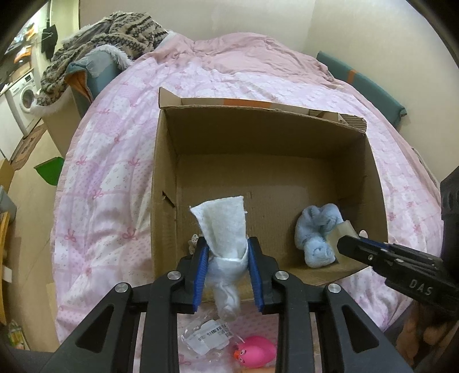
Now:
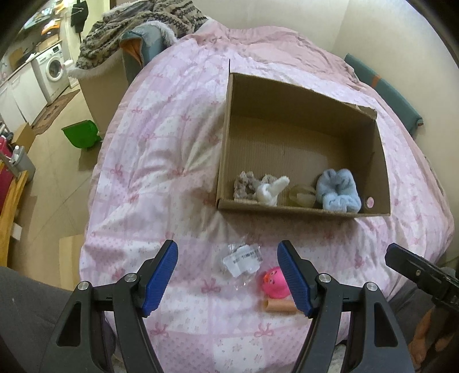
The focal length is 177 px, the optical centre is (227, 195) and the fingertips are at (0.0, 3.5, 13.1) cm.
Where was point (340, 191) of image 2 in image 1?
[326, 233]
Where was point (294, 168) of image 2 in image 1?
[266, 212]
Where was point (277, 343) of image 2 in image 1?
out of view
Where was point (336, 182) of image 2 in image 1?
[319, 224]
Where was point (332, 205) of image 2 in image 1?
[316, 257]
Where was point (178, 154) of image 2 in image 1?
[127, 212]
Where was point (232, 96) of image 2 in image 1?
[168, 137]
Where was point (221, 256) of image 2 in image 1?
[184, 335]
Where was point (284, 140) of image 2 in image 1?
[250, 177]
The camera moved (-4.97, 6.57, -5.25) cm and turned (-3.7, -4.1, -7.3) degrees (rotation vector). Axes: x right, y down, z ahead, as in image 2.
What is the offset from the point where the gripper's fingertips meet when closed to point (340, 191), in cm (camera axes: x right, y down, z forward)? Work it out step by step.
Match in image 1: (326, 233)
Lens distortion: too large to triangulate
Estimated depth ≈ 26.0 cm
Right of the camera ≈ 19.6 cm
Down from the camera ≈ -0.7 cm
From the fingertips = (right, down, depth) − fingertips = (19.6, -0.7, 26.0) − (0.0, 3.5, 13.1) = (19.6, -4.2, 12.9) cm
Between the fingers? no
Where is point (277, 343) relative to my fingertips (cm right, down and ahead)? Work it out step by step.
Match in image 1: out of view, so can't triangulate
Estimated depth ≈ 15.5 cm
Right of the camera ≈ 6.2 cm
Down from the camera ≈ 18.4 cm
From the fingertips = (right, down, depth) − fingertips = (6.2, 18.4, 15.5) − (0.0, 3.5, 13.1) = (6.2, 14.9, 2.4) cm
Between the fingers? no
